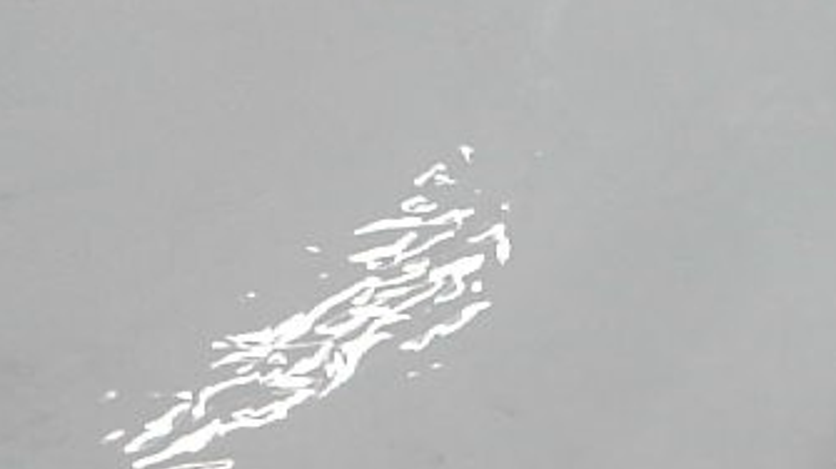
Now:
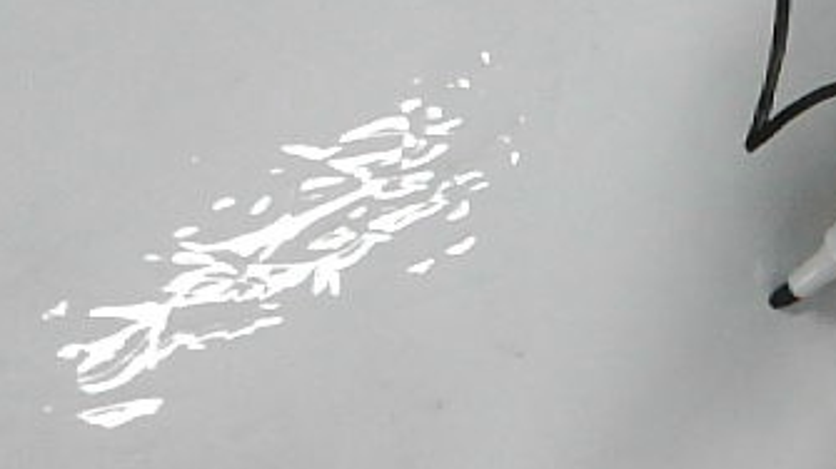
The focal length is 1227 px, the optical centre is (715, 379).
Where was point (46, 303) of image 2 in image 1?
[101, 390]
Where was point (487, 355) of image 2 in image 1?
[482, 415]
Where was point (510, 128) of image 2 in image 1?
[495, 215]
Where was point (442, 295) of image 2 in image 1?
[440, 364]
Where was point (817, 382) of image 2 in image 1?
[785, 425]
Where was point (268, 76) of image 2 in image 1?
[281, 186]
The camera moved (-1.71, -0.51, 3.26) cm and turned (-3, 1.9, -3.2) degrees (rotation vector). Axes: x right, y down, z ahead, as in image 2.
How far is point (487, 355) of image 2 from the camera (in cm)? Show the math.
In image 1: (482, 415)
Lens distortion: small
With the camera's turn undone = (482, 415) rotated by (3, -1.9, 3.2) degrees = (440, 336)
Disparity in x = 440 − 487 = -47 px
Pixels from centre = 440 − 715 = -275 px
Depth = (focal length × move right − pixels from centre × move ahead) / disparity = (1227 × (-1.71) − (-275) × 3.26) / (-47) = (-2098.17 − (-896.5)) / (-47) = -1201.67 / (-47) = 25.6 cm
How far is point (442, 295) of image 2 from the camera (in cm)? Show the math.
In image 1: (440, 364)
Lens distortion: small
With the camera's turn undone = (440, 364) rotated by (3, -1.9, 3.2) degrees = (399, 283)
Disparity in x = 399 − 442 = -43 px
Pixels from centre = 399 − 715 = -316 px
Depth = (focal length × move right − pixels from centre × move ahead) / disparity = (1227 × (-1.71) − (-316) × 3.26) / (-43) = (-2098.17 − (-1030.16)) / (-43) = -1068.01 / (-43) = 24.8 cm
